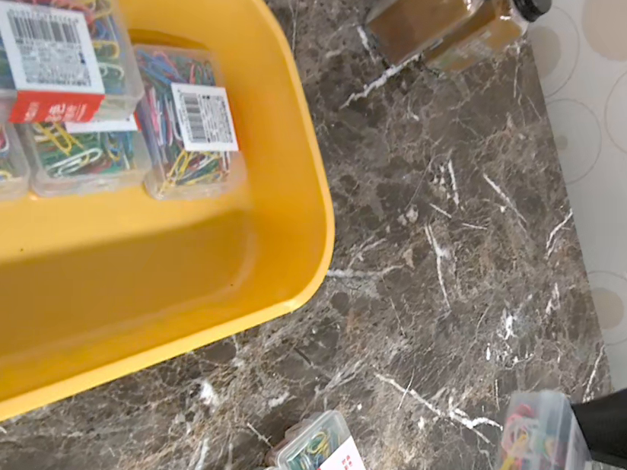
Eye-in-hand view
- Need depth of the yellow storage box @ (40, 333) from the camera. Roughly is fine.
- 24 cm
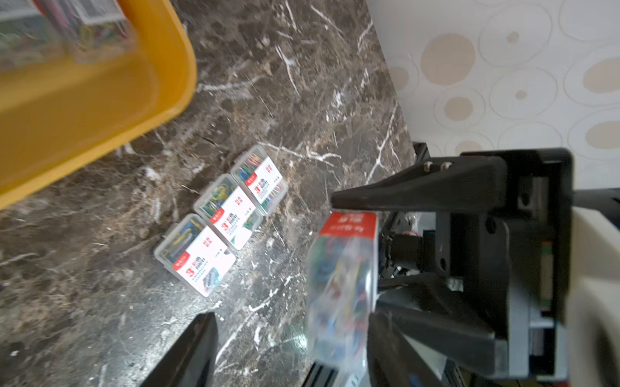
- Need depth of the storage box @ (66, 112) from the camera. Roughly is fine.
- 19 cm
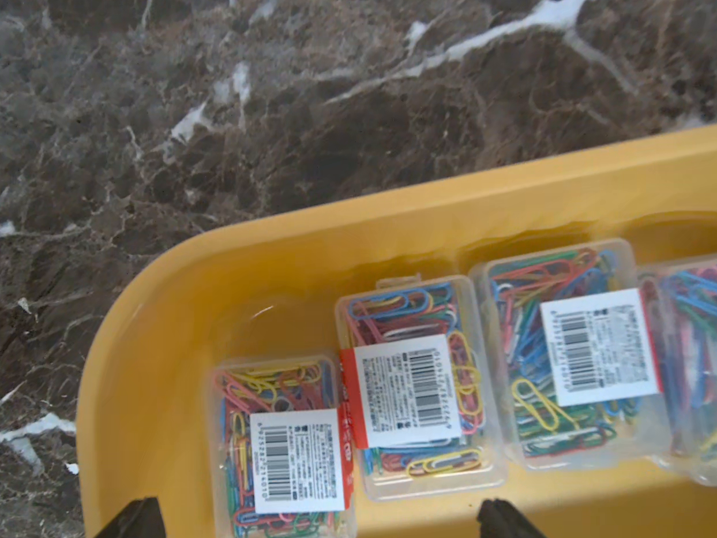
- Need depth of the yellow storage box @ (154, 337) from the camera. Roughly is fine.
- 11 cm
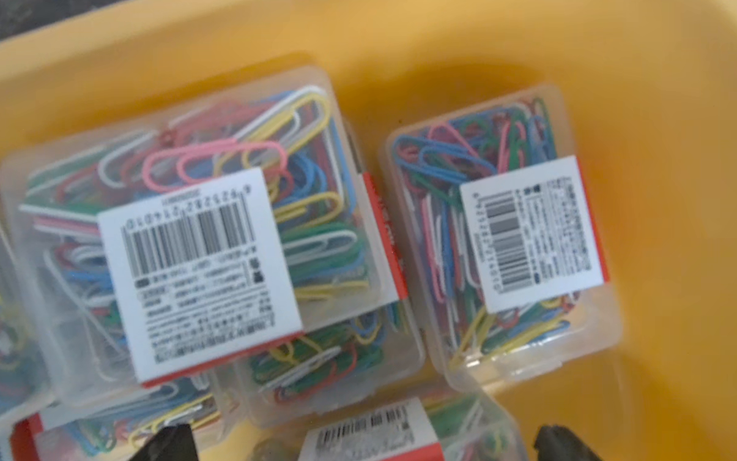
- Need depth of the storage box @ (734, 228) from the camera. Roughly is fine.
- 9 cm
